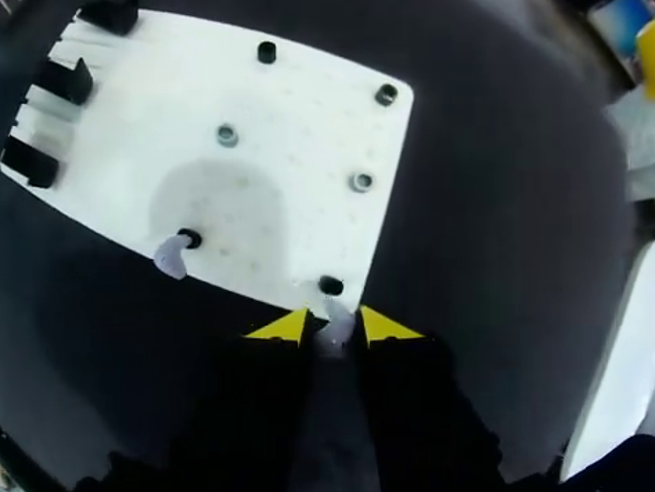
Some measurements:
How distant is the surface at (x=569, y=250) from the surface at (x=561, y=81)? Give it in mm. Answer: 183
Distance of the surface at (x=471, y=365) from the lens? Give it in mm. Answer: 182
How far is the surface at (x=259, y=125) from me, looking through this camera? Give it in mm. Answer: 152
If I'm looking through this camera, how far away is the surface at (x=561, y=81)? Give it in mm. Answer: 200
Camera-wise, the surface at (x=267, y=229) or the surface at (x=571, y=146), which is closer? Answer: surface at (x=267, y=229)
How far off is the surface at (x=285, y=51) from the surface at (x=267, y=229)? Give it in mm. Answer: 111
Which is at a greater distance from the camera, the surface at (x=569, y=250) or the surface at (x=285, y=51)? Answer: surface at (x=569, y=250)
What's the 3D distance the surface at (x=571, y=146) to the surface at (x=259, y=125)? Give it in mm. Answer: 282
